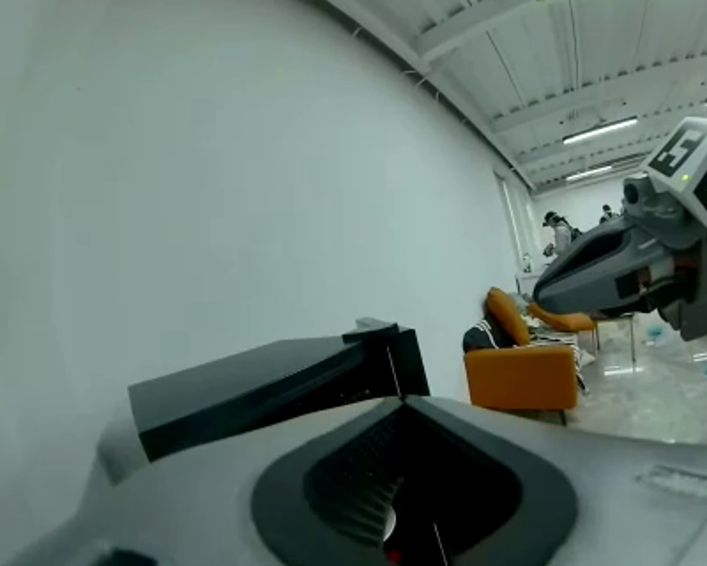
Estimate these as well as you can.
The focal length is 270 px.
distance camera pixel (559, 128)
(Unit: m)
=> 2.904 m.
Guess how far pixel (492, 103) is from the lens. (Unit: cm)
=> 244.6 cm.
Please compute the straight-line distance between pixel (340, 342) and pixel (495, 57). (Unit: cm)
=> 276.2 cm.
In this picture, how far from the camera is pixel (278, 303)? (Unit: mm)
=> 828 mm.
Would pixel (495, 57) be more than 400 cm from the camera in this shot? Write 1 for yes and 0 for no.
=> 0
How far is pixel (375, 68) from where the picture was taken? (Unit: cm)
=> 150.2 cm.
